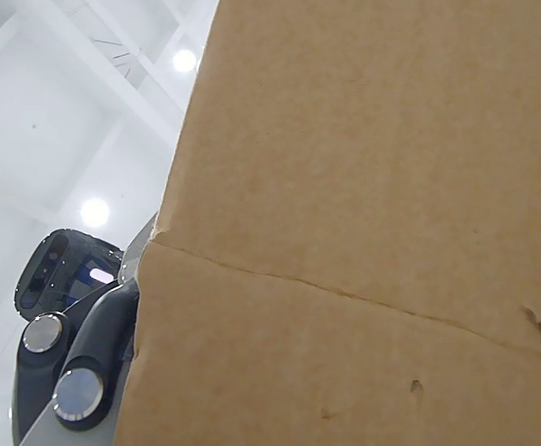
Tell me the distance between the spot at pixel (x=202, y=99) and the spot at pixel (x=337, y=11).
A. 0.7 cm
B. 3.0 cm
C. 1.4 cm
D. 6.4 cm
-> B
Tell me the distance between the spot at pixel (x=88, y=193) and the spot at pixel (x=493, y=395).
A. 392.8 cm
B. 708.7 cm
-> A
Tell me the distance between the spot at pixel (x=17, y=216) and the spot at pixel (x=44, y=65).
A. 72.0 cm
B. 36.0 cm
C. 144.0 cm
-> C
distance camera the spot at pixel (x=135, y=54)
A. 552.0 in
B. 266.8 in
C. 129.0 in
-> C
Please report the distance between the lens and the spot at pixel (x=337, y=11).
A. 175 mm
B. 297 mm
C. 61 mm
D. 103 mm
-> C
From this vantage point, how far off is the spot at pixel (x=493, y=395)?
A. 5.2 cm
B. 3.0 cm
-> A
